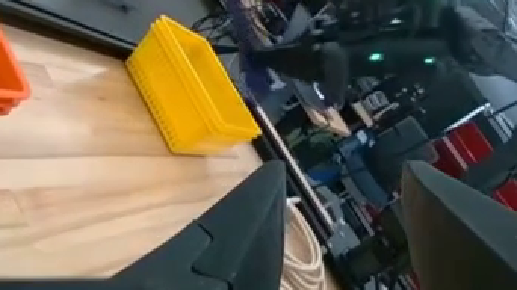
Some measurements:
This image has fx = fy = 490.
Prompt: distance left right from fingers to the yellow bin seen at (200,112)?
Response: It's 0.120 metres left.

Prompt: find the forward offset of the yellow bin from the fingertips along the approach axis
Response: It's 0.384 metres.

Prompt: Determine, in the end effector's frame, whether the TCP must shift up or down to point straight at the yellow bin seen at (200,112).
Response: The gripper should go down.

